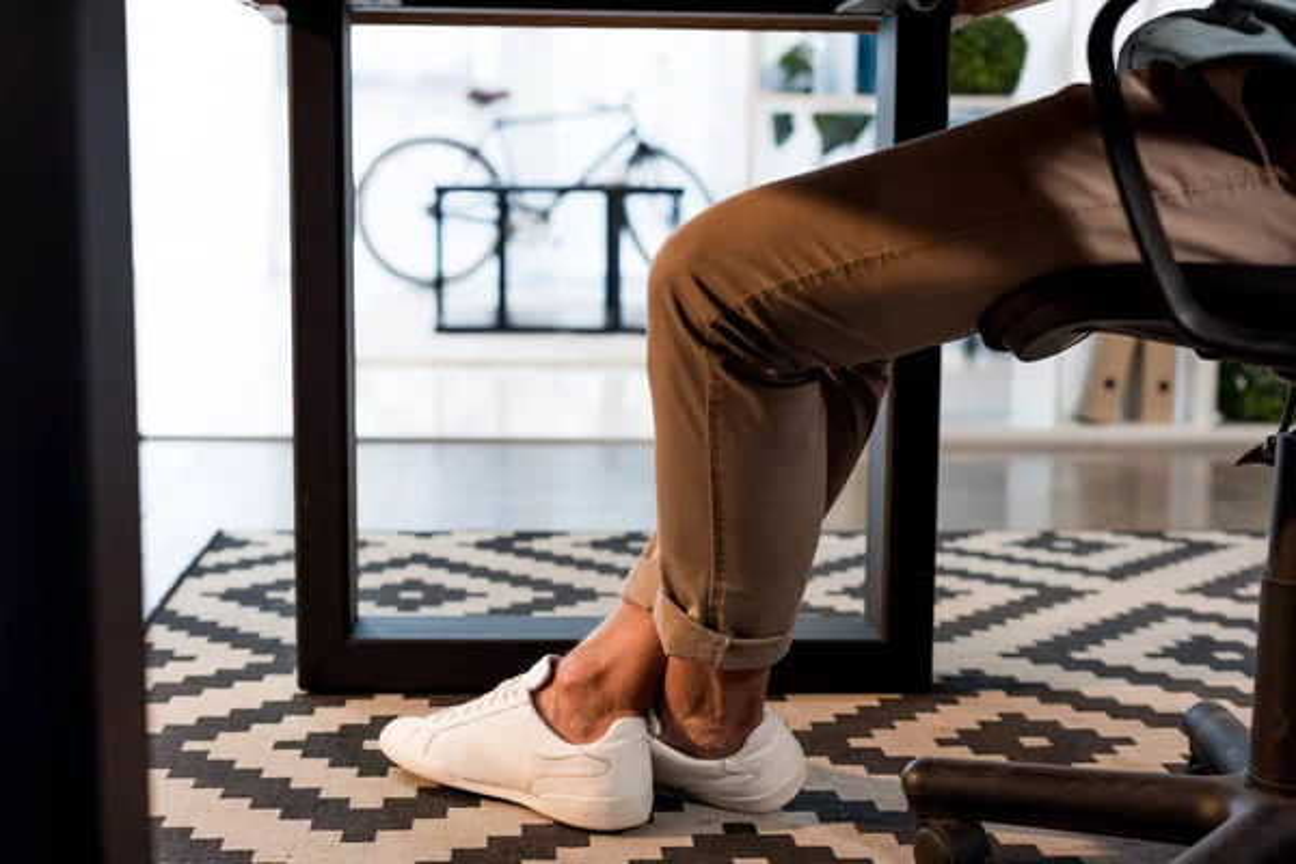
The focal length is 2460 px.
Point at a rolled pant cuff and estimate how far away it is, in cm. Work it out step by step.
Pixel: (713, 642)
Opposite edges: (653, 618), (778, 659)
Apparent size = sqrt((778 - 653)**2 + (659 - 618)**2) = 132 px
Physical size ~ 13.4 cm
Depth = focal length * physical size / apparent size = 2460 * 13.4 / 132 = 249.7 cm
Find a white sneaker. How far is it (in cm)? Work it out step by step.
Pixel: (530, 757)
Opposite edges: (387, 724), (651, 785)
Apparent size = sqrt((651 - 387)**2 + (785 - 724)**2) = 271 px
Physical size ~ 29.3 cm
Depth = focal length * physical size / apparent size = 2460 * 29.3 / 271 = 266.0 cm
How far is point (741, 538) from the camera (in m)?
2.43
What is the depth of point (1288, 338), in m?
2.10
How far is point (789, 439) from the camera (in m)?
2.43
